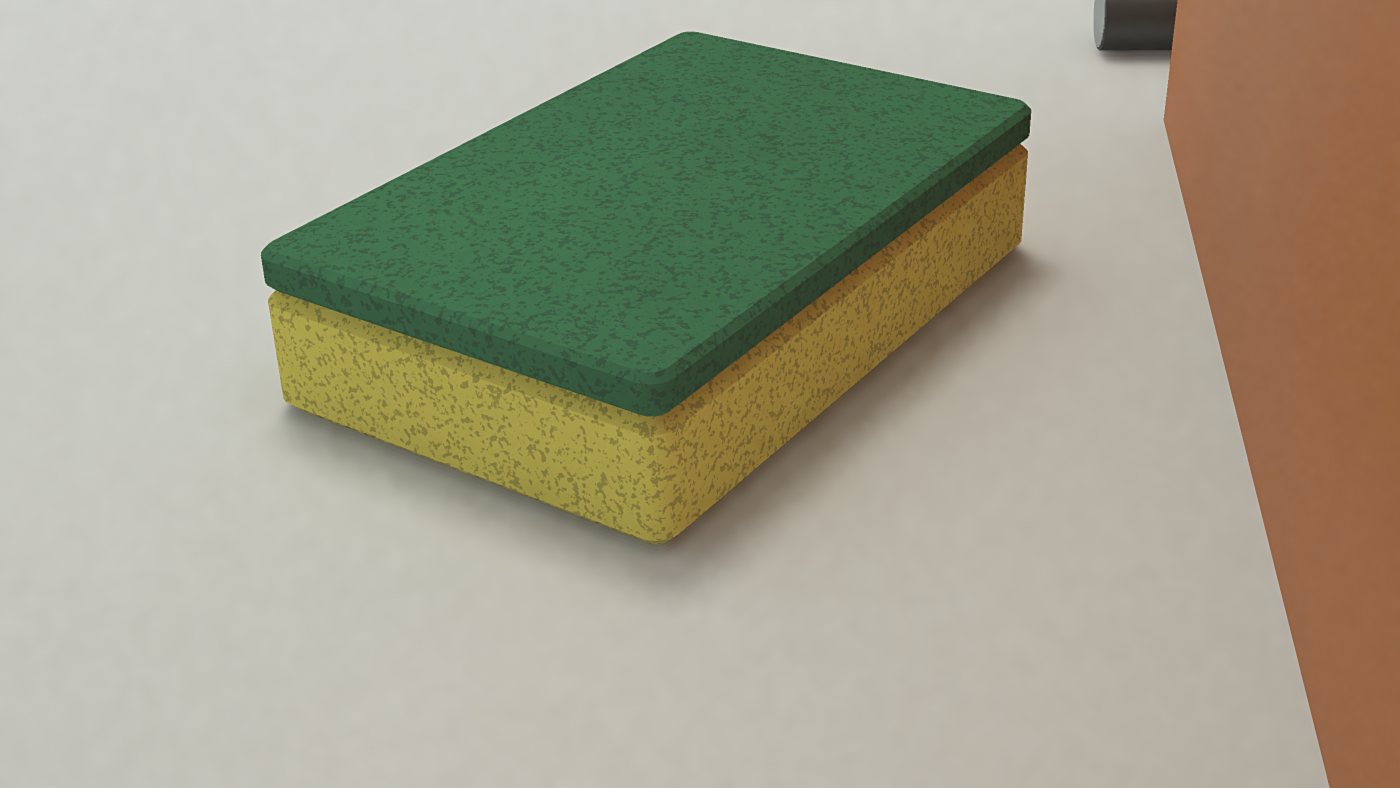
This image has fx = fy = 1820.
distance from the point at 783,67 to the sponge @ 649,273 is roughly 0.076 m
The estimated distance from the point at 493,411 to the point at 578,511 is 0.016 m.
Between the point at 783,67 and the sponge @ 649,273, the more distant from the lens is the point at 783,67.
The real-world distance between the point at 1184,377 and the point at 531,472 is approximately 0.095 m.
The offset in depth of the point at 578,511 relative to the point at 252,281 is -0.062 m.
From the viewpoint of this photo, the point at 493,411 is 0.228 m away.
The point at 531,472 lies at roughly 0.229 m from the camera.
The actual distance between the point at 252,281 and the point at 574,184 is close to 0.063 m.
